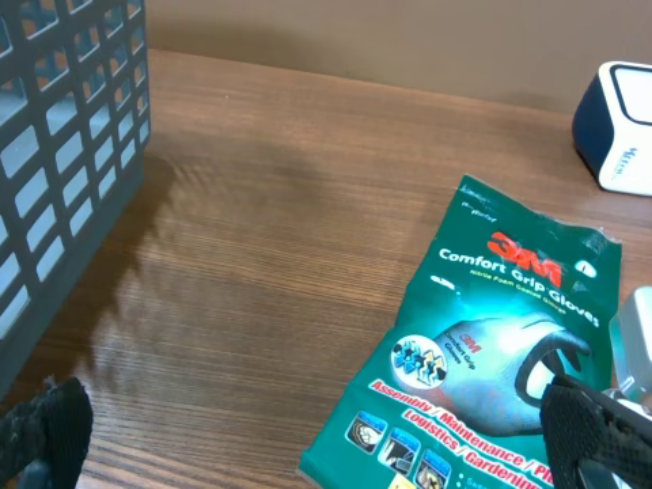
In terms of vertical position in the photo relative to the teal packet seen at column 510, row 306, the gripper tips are further down.
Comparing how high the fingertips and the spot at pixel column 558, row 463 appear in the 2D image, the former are higher.
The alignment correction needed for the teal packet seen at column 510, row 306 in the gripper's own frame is 5 inches right and 3 inches down.
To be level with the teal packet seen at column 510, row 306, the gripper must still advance 6 inches.
